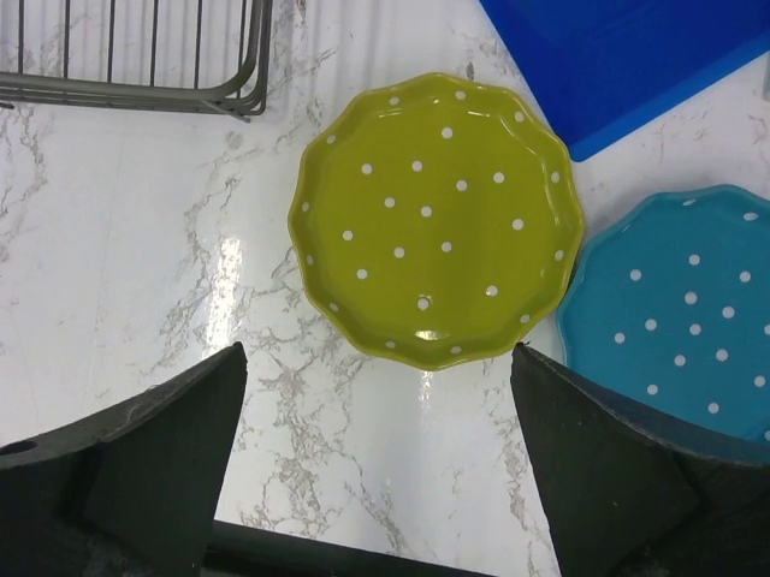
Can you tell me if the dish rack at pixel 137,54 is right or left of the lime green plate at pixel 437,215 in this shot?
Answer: left
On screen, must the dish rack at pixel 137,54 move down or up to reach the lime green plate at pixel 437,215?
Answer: down
